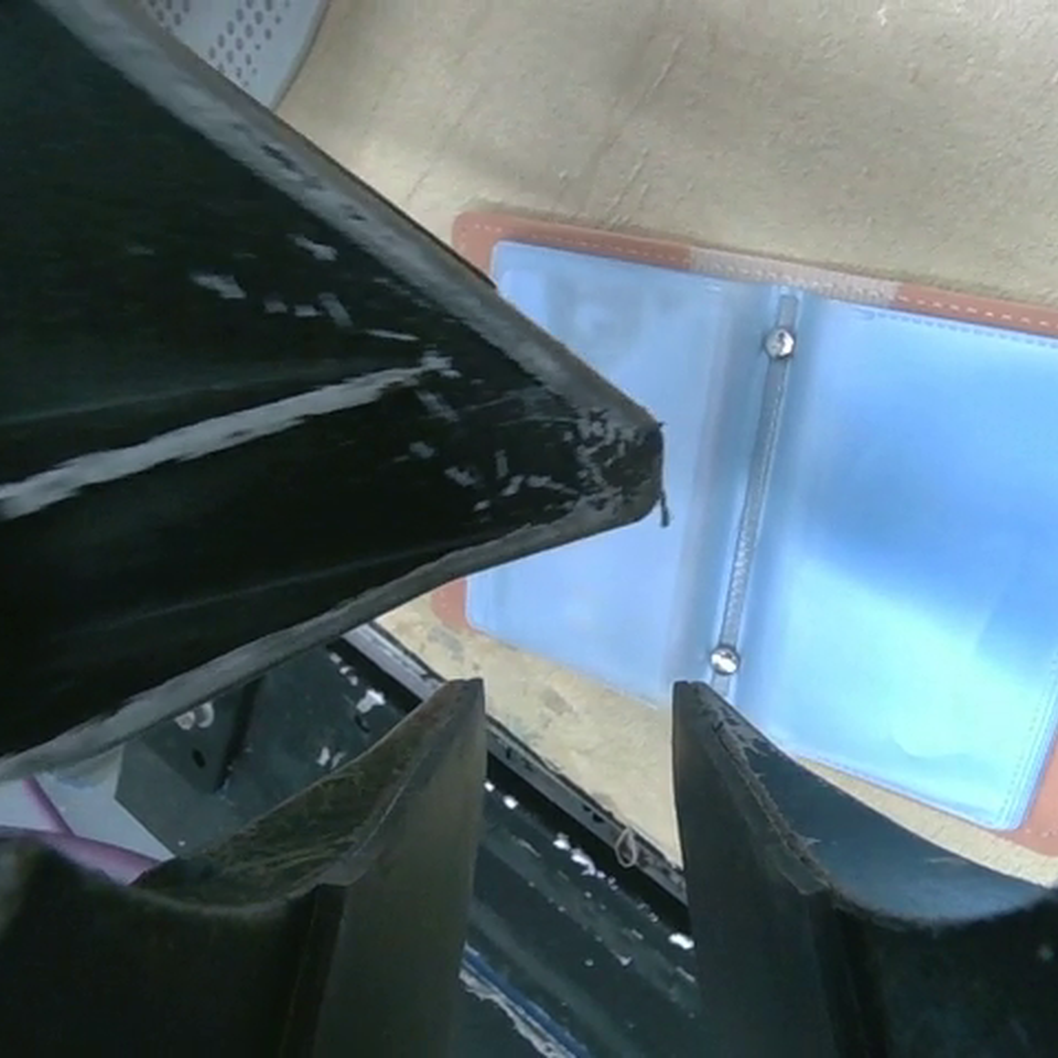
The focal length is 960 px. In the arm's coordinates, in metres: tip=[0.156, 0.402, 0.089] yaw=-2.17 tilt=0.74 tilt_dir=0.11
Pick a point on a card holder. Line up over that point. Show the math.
Card holder: pixel (1019, 783)
Where the gripper would land: (746, 587)
Error right in the image ≈ 0.058 m
Error up in the image ≈ -0.032 m
Image right, in the arm's axes = (cos(yaw), sin(yaw)) = (cos(-2.17), sin(-2.17)) = (-0.564, -0.826)
Image up, in the arm's axes = (-sin(yaw), cos(yaw)) = (0.826, -0.564)
Move = error right × image right + error up × image up = 0.058 × (-0.564, -0.826) + (-0.032) × (0.826, -0.564) = (-0.059, -0.030) m
Target = tip + move = (0.156, 0.402) + (-0.059, -0.030) = (0.097, 0.372) m
Distance to move = √((-0.059)² + (-0.030)²) = 0.066 m
Lined up already (within 0.02 m)? 0.066 ≥ 0.02, so no
